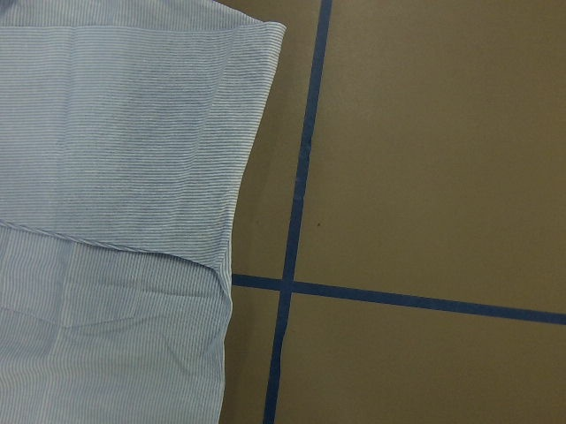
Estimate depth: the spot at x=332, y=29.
It's 0.375 m away.

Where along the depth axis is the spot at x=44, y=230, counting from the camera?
Somewhere near 0.344 m.

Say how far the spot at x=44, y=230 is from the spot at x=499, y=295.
0.401 m or so.

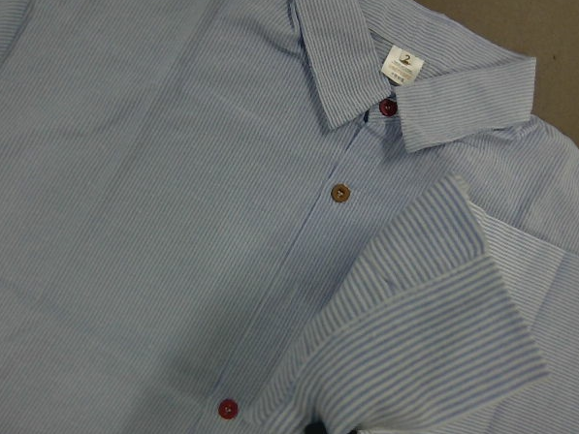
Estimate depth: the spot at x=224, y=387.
It's 0.311 m away.

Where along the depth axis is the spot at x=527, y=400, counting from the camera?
Somewhere near 0.321 m.

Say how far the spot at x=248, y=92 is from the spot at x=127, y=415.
0.239 m or so.

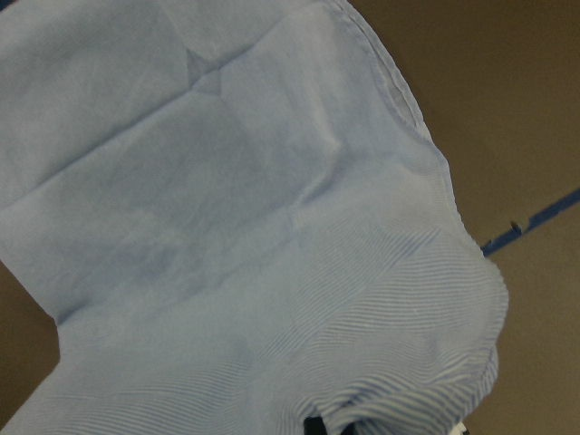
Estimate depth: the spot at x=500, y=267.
It's 0.355 m away.

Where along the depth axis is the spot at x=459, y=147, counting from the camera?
Somewhere near 0.338 m.

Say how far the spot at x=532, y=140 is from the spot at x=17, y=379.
0.524 m or so.

